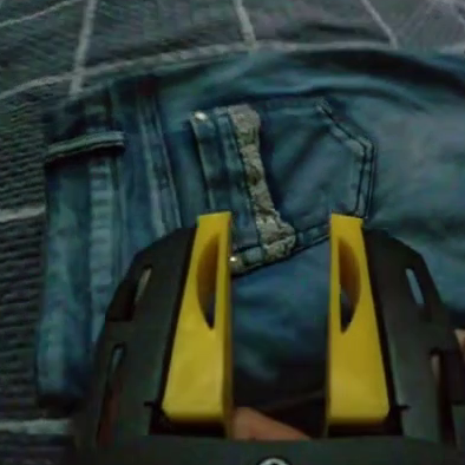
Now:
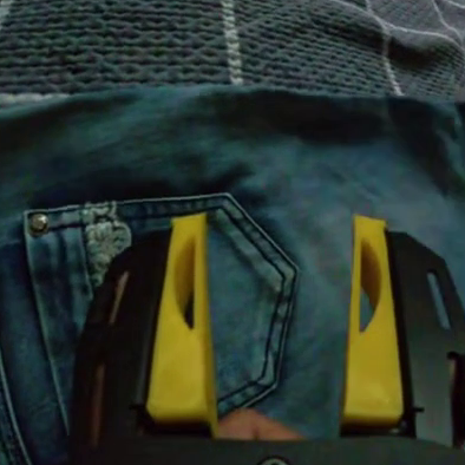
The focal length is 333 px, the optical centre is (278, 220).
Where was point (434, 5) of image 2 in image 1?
[458, 15]
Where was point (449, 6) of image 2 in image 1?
out of view
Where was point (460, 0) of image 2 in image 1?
out of view
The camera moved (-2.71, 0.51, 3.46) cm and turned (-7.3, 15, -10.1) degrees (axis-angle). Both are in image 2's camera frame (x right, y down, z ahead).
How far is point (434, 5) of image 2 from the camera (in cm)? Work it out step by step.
Match in image 1: (458, 15)
Lens distortion: too large to triangulate
Depth by eye ≈ 60.6 cm
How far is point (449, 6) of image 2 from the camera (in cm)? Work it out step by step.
Match in image 1: out of view, so can't triangulate
Depth by eye ≈ 64.5 cm
